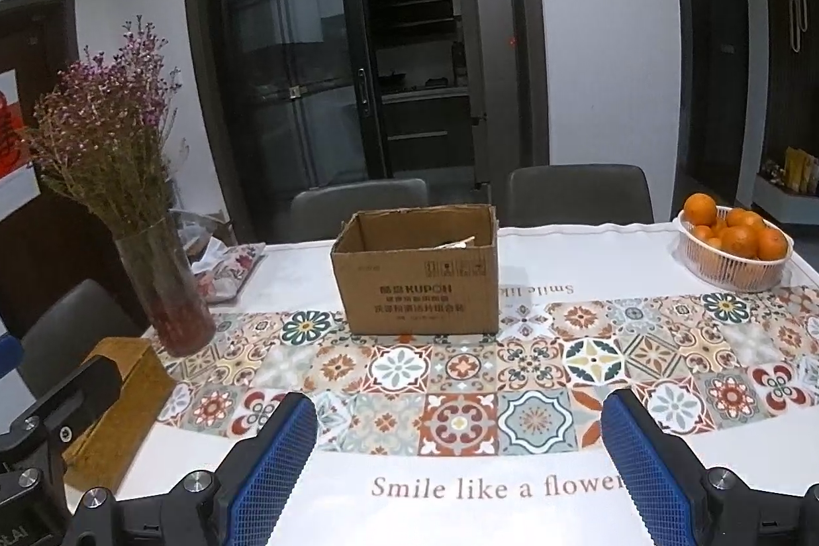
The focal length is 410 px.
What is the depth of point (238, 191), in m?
1.861
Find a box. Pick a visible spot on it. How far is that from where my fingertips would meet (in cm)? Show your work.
Where the fingertips would meet: at (460, 396), depth ≈ 12.9 cm
Box: at (397, 283), depth ≈ 57.9 cm
Forward = object depth − fingertip depth = 57.9 − 12.9 = 45.0 cm
Right of the fingertips ≈ -8.6 cm
Down from the fingertips ≈ -3.7 cm
Straight-line distance = √(forward² + right² + down²) = √(45.0² + (-8.6)² + (-3.7)²) = 46.0 cm
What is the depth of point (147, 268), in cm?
53.6
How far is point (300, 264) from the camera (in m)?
0.877
